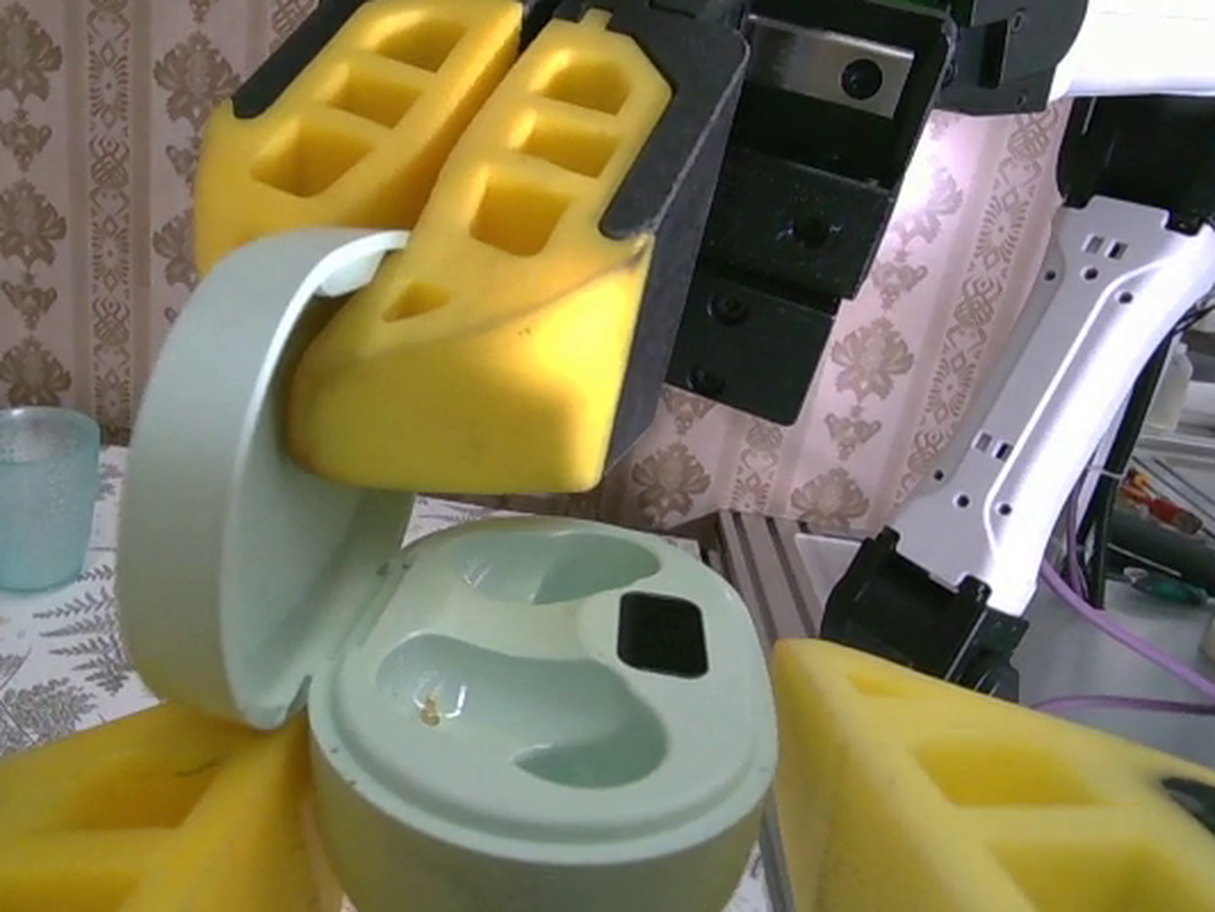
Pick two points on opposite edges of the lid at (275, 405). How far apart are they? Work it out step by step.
Real size ~ 4.0 cm
Edge pixels: (246, 720), (292, 232)
Size in the image = sqrt((292 - 246)**2 + (720 - 232)**2) = 490 px
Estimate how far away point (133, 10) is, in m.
0.667
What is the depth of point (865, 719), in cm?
6.9
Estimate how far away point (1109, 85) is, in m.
0.317
